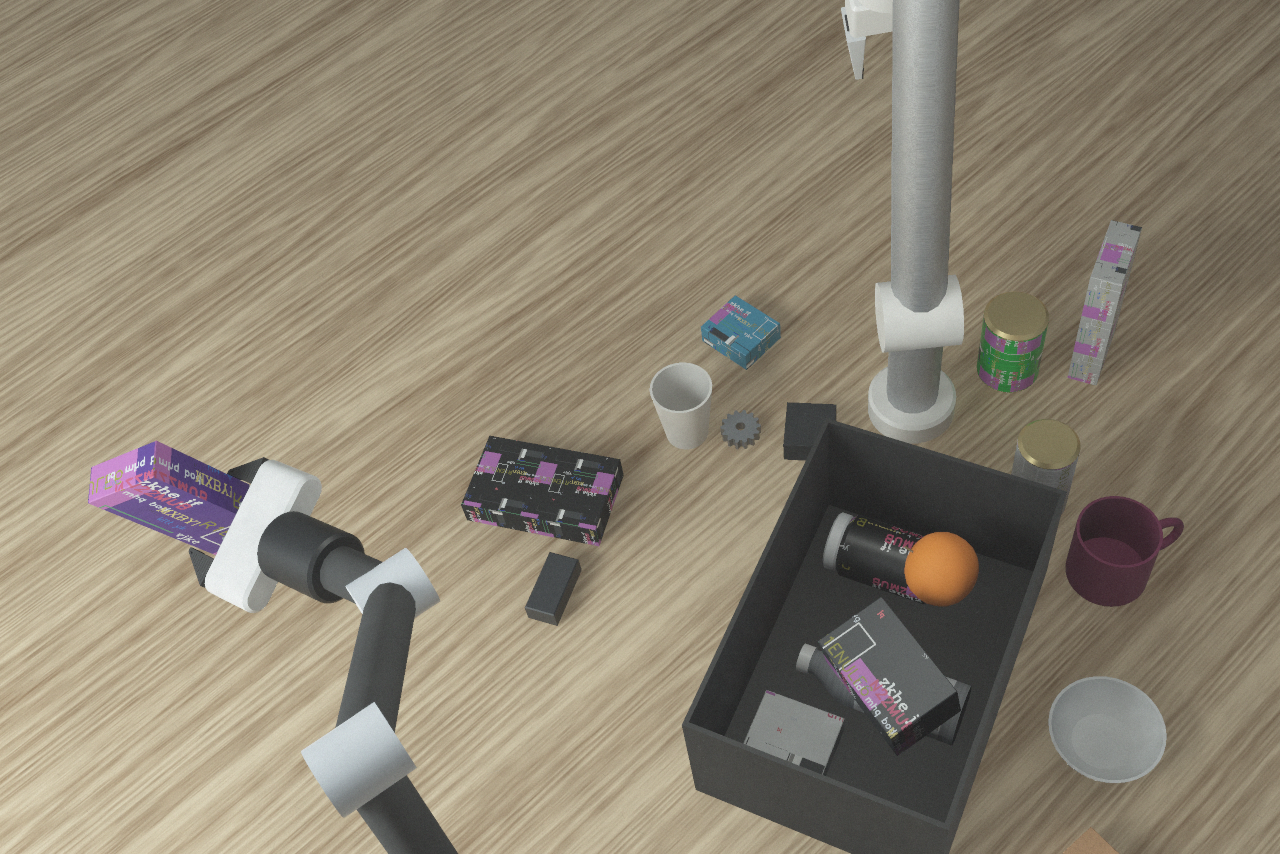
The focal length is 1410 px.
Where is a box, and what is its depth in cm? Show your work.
Position in the image: (169, 494)
Edge pixels: (100, 463), (234, 517)
Size in pixels = √((234 - 100)² + (517 - 463)²) = 144 px
Real size ≈ 12.8 cm
Distance = focal length · real size / size in pixels = 1410 · 12.8 / 144 = 125.3 cm
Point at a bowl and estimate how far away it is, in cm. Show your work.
Position in the image: (1107, 729)
Edge pixels: (1084, 775), (1129, 684)
Size in pixels = √((1129 - 1084)² + (775 - 684)²) = 102 px
Real size ≈ 10.6 cm
Distance = focal length · real size / size in pixels = 1410 · 10.6 / 102 = 146.5 cm
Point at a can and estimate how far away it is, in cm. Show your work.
Position in the image: (1012, 341)
Edge pixels: (1004, 391), (1020, 292)
Size in pixels = √((1020 - 1004)² + (391 - 292)²) = 100 px
Real size ≈ 12.2 cm
Distance = focal length · real size / size in pixels = 1410 · 12.2 / 100 = 172.0 cm
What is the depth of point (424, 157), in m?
2.066
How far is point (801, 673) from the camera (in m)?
1.529
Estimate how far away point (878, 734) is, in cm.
148.0
